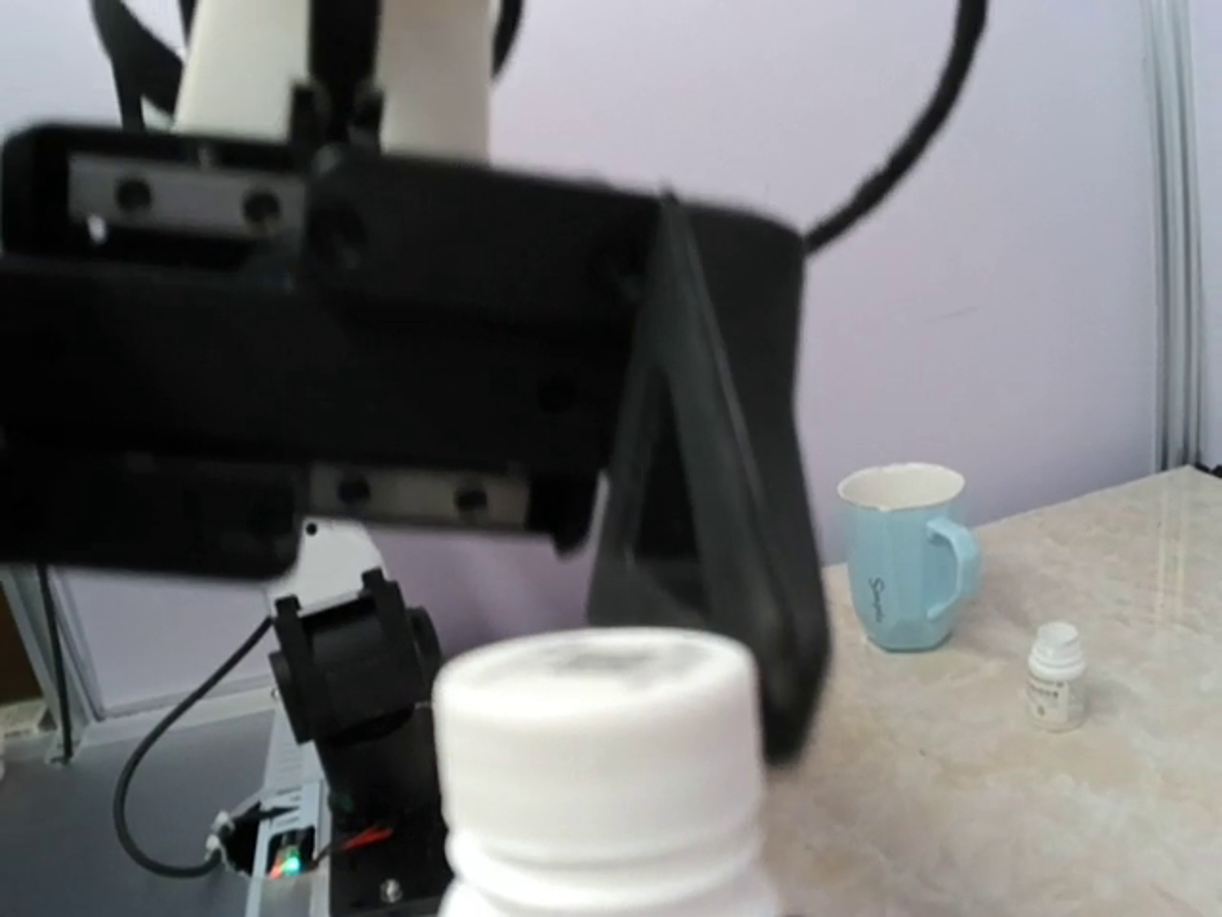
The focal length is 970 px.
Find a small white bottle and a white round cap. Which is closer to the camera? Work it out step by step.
Small white bottle: pixel (1054, 663), depth ≈ 51.4 cm
White round cap: pixel (596, 746), depth ≈ 6.4 cm
Comparison: 6.4 < 51.4
Closer: white round cap
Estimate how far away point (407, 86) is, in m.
0.20
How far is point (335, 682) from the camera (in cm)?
47.9
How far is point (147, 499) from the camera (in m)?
0.14
